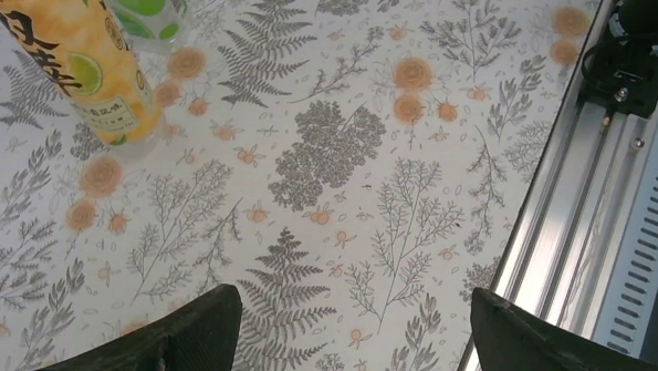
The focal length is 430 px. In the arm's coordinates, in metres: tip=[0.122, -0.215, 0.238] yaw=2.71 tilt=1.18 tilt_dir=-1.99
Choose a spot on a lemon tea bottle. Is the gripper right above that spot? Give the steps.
Lemon tea bottle: pixel (55, 14)
Going straight down, the gripper lands at: (364, 345)
Offset right in the picture ≈ -0.188 m
Offset up in the picture ≈ 0.185 m
Picture right, in the arm's axes = (cos(yaw), sin(yaw)) = (cos(2.71), sin(2.71)) = (-0.908, 0.418)
Picture up, in the arm's axes = (-sin(yaw), cos(yaw)) = (-0.418, -0.908)
Move = offset right · picture right + offset up · picture up = -0.188 · (-0.908, 0.418) + 0.185 · (-0.418, -0.908) = (0.093, -0.247) m
Target = tip + move = (0.122, -0.215) + (0.093, -0.247) = (0.215, -0.462) m
Distance to move = √(0.093² + (-0.247)²) = 0.264 m
Lined up (within 0.02 m)? 0.264 ≥ 0.02, so no
